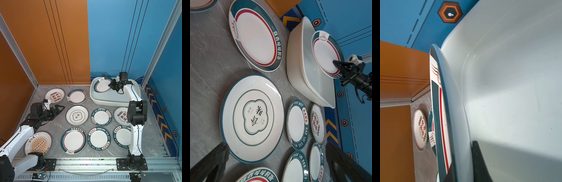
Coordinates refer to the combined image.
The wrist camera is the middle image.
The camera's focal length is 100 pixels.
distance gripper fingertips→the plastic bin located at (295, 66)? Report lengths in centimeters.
Roughly 31.7 cm.
